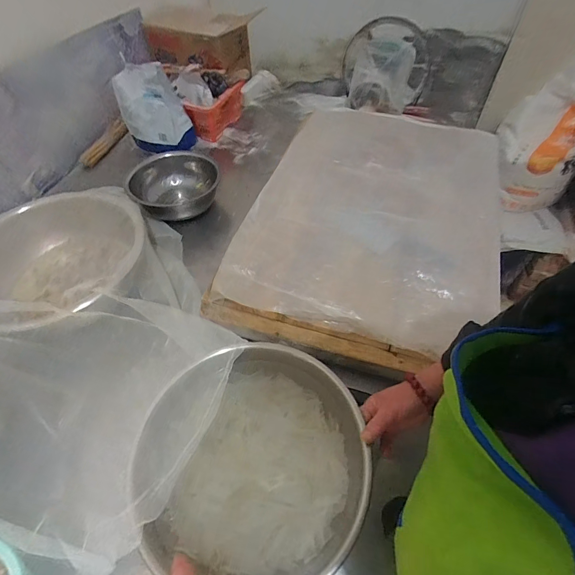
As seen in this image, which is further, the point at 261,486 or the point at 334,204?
the point at 334,204

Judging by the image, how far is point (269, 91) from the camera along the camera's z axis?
136.1 cm

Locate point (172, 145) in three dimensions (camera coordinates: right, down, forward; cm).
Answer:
(-37.2, -46.0, 110.6)

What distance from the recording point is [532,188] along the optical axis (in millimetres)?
1338

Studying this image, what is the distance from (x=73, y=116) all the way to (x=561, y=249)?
6.207ft

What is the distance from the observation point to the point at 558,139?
1282mm

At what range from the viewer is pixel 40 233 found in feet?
2.648

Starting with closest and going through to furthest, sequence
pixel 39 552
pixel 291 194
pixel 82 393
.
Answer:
pixel 39 552, pixel 82 393, pixel 291 194

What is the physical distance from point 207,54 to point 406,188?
0.901 m

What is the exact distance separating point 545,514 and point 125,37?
1.680 m

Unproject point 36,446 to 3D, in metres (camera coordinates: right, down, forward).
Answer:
(-0.360, 0.228, 0.490)

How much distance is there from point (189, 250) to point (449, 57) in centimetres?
120.0

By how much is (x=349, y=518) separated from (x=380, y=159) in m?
0.870

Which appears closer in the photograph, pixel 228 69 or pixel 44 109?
pixel 44 109

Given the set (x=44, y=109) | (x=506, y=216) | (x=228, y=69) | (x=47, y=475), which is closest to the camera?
(x=47, y=475)

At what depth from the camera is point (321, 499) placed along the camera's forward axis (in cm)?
49.3

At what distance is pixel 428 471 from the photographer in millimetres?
321

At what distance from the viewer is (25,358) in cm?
54.7

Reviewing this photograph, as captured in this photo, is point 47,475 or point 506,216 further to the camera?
point 506,216

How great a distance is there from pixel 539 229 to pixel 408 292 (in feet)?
3.547

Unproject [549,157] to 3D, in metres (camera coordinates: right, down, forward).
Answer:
(0.994, -0.492, 1.292)

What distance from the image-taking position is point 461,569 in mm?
223

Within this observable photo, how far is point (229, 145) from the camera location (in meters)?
1.191
